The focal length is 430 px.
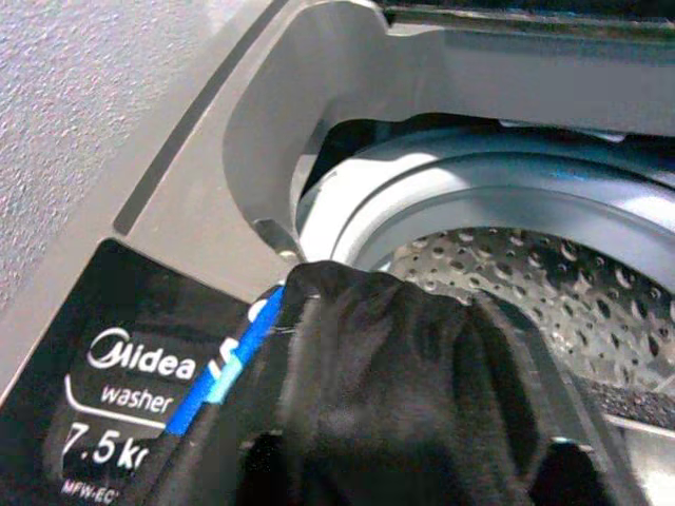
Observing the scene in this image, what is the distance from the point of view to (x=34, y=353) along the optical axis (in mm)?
101

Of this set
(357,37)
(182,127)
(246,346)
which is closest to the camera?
(246,346)

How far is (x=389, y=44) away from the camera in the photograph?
12.64 inches

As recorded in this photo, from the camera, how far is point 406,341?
91 mm

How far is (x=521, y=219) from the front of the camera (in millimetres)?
465

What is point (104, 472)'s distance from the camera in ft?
0.314

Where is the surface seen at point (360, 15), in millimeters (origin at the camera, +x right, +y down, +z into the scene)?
(13, -161, 292)

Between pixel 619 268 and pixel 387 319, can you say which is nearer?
pixel 387 319

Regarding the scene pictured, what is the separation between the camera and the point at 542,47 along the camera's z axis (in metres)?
0.327

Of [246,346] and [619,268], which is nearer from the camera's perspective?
[246,346]

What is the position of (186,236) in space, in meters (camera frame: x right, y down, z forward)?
(-0.052, -0.005, 0.144)

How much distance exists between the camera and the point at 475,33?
320 millimetres

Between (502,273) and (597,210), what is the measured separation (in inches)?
4.53

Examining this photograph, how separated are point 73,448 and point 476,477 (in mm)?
88

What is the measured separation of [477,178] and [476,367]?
0.385 meters

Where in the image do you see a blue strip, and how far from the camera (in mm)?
[231, 365], 83 mm

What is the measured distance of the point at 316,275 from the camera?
11.3 centimetres

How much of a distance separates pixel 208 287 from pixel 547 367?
0.266ft
